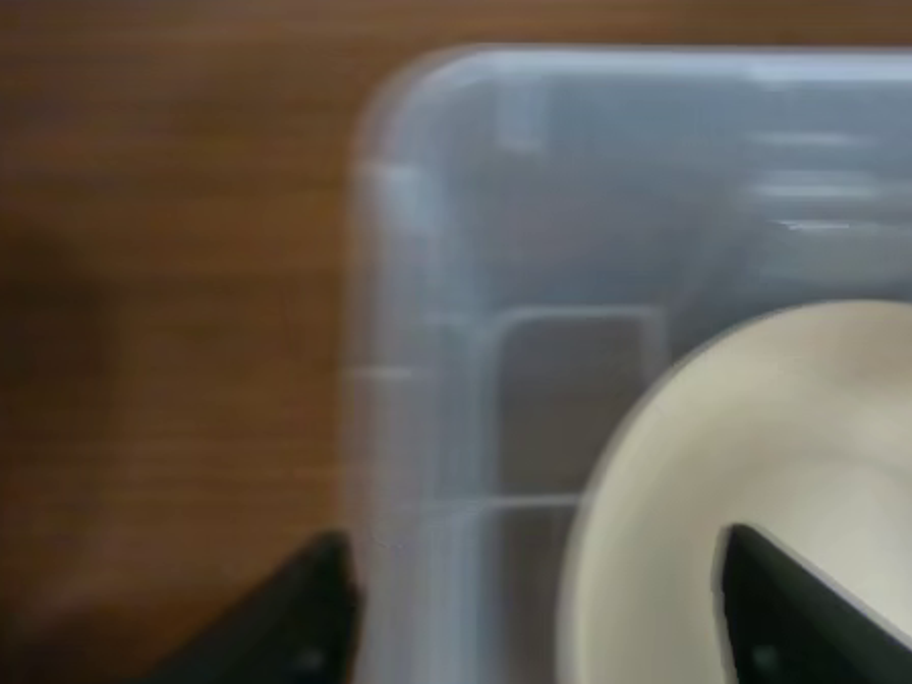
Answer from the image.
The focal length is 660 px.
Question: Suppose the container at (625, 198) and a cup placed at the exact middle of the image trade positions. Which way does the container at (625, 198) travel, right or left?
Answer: left

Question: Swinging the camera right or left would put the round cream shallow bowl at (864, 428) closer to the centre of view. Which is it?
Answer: right

